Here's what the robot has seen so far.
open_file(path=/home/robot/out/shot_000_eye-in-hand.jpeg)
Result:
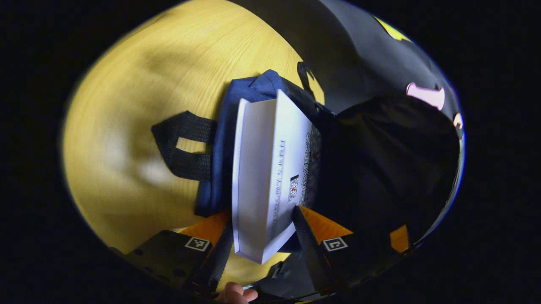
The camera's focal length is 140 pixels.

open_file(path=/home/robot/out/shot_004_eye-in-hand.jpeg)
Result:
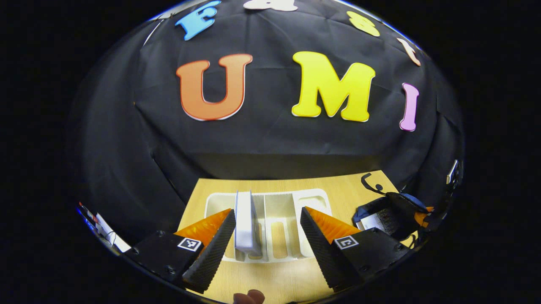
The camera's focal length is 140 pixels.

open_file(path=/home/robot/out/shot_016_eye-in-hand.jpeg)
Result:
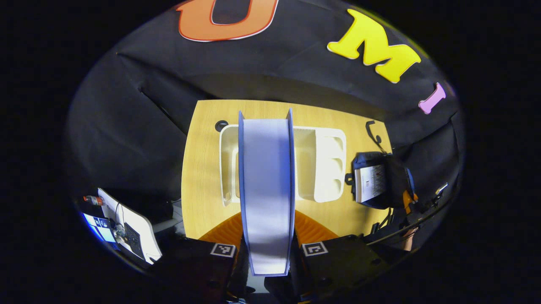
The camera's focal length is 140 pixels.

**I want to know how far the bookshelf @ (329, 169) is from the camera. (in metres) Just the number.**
0.328

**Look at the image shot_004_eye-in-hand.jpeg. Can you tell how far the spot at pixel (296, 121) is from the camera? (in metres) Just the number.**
0.474

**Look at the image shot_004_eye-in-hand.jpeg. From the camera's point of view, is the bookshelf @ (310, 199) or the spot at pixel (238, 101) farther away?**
spot at pixel (238, 101)

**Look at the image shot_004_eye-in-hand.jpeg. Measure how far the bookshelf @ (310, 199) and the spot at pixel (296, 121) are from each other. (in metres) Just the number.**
0.311

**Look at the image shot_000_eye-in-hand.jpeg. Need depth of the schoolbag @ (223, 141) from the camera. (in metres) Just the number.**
0.118

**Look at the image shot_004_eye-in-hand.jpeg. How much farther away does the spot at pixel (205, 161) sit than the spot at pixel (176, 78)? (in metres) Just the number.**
0.256

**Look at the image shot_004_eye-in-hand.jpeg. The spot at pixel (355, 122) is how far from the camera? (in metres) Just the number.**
0.457

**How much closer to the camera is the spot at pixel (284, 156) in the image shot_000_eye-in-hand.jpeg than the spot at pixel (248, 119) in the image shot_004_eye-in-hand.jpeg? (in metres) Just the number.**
0.359

